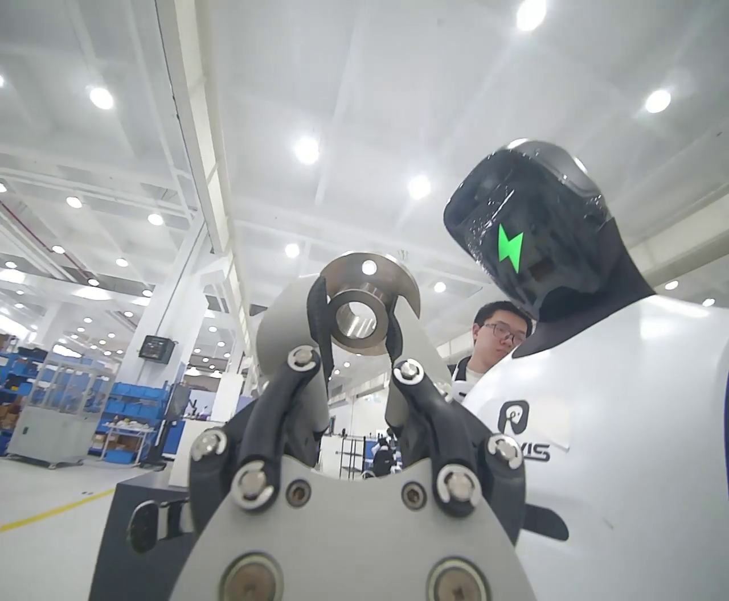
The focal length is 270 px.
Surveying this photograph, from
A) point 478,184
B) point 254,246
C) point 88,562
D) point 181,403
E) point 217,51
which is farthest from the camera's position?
point 254,246

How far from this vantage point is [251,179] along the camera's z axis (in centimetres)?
560.0

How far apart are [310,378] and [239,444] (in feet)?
0.088

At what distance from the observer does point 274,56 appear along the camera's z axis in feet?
13.159

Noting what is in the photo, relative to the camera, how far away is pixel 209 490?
64 millimetres

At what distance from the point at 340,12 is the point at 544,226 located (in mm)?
5210

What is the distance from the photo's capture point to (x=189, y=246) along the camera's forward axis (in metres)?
6.201

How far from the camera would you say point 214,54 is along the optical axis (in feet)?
12.829

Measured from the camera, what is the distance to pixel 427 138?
4842 mm

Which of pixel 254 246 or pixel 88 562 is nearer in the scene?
pixel 88 562

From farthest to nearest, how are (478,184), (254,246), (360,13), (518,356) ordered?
1. (254,246)
2. (360,13)
3. (478,184)
4. (518,356)

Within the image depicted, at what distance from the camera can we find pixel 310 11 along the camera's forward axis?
357.5 centimetres

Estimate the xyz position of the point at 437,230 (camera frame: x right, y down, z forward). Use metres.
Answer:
(1.921, -1.739, 6.372)

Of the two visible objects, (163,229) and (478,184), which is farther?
(163,229)

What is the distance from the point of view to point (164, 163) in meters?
4.971

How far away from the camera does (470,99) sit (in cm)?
432.7

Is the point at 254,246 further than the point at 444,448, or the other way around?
the point at 254,246

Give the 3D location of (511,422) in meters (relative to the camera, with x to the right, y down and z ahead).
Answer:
(0.135, 0.103, 0.232)

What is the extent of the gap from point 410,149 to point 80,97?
18.577 ft

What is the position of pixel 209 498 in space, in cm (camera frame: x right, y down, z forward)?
(-3.5, 4.7, 6.3)

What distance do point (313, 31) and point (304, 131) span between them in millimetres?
1444

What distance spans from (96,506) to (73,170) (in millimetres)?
5916

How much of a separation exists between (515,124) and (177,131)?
19.182ft
